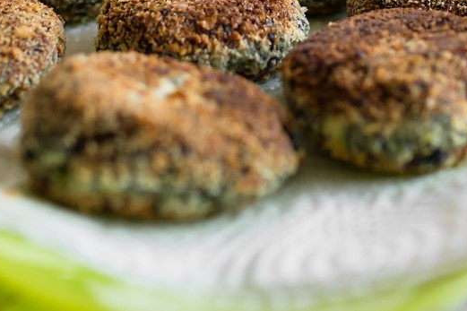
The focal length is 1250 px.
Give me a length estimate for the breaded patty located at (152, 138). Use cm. Approximately 6.3 centimetres
